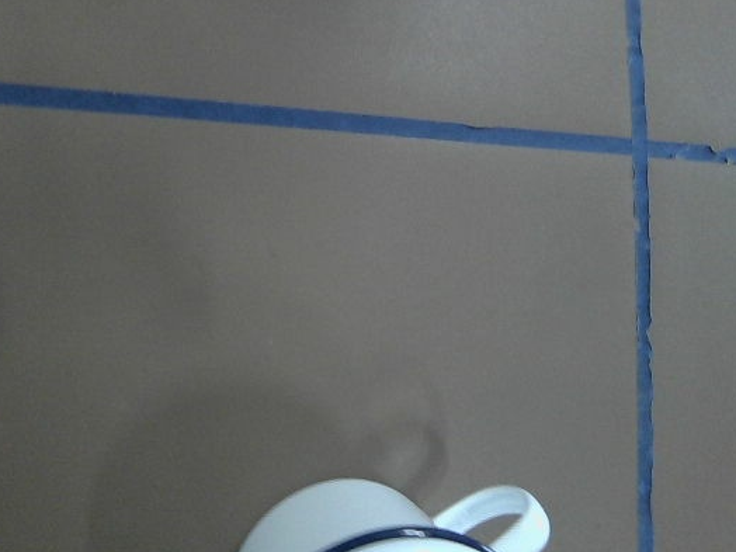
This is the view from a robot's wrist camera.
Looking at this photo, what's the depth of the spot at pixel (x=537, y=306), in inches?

13.5

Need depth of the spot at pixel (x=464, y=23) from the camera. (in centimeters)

34.2

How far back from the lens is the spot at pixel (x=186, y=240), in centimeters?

31.6

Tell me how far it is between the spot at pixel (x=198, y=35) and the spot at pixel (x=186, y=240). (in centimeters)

9.4

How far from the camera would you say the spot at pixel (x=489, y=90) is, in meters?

0.345

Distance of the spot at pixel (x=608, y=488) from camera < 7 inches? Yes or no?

no

